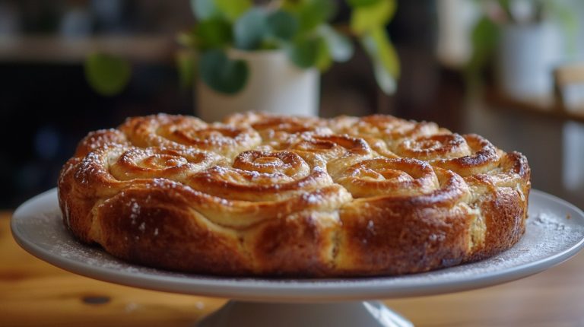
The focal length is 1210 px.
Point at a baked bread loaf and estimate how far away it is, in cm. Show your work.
Position in the image: (294, 196)
Endpoints: (58, 188), (526, 200)
Size in pixels = sqrt((526 - 58)**2 + (200 - 188)**2) = 468 px
Physical size ~ 26.3 cm
Depth = focal length * physical size / size in pixels = 1210 * 26.3 / 468 = 68.0 cm
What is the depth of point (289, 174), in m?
0.69
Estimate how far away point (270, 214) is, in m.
0.65
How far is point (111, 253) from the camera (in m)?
0.68
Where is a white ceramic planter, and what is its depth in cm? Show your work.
Position in the image: (264, 88)
Endpoints: (195, 99), (318, 80)
Size in pixels = sqrt((318 - 195)**2 + (99 - 80)**2) = 124 px
Physical size ~ 10.4 cm
Depth = focal length * physical size / size in pixels = 1210 * 10.4 / 124 = 101.5 cm
